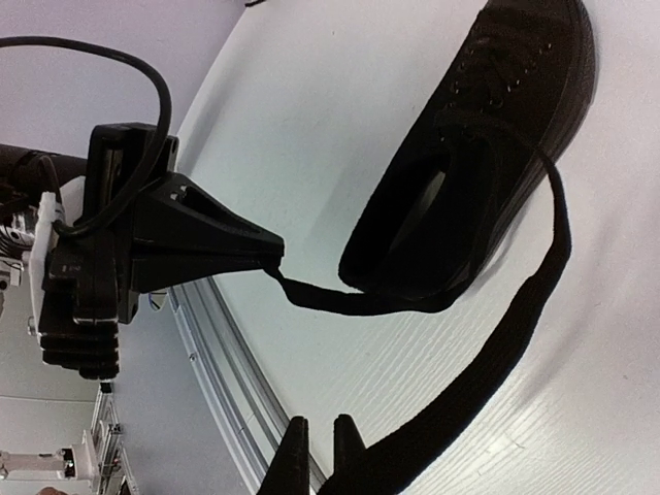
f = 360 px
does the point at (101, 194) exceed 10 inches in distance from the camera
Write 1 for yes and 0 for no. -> 0
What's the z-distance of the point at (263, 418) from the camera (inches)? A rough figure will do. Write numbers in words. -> twelve inches
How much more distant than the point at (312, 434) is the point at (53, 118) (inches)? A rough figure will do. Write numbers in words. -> nine inches
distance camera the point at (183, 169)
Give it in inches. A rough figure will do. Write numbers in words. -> twenty-three inches
